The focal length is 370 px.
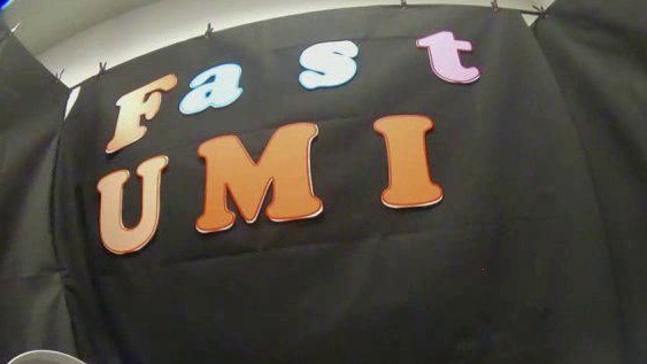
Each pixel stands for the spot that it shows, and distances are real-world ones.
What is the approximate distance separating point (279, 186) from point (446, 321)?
2.424 ft

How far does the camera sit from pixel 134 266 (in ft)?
4.256

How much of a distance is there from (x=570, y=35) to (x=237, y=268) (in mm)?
1603

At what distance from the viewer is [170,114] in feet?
4.841

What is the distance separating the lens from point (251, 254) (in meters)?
1.192

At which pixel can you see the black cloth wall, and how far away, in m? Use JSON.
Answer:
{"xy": [403, 313], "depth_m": 1.021}

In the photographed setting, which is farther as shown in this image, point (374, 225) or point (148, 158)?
point (148, 158)

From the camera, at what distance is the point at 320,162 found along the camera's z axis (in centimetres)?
124.9

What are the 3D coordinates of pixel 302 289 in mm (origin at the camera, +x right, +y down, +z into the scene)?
(-77, 378, 1117)

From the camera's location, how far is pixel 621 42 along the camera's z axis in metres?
0.907

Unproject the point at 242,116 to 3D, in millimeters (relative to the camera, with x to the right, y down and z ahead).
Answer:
(-322, -297, 1382)

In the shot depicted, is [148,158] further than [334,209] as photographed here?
Yes

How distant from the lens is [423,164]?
117.4 cm

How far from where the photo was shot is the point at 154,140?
1448mm

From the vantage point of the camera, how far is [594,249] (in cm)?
90.8

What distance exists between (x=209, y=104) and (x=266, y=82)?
244 millimetres

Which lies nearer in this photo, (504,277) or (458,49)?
(504,277)

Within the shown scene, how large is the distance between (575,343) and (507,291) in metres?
0.311
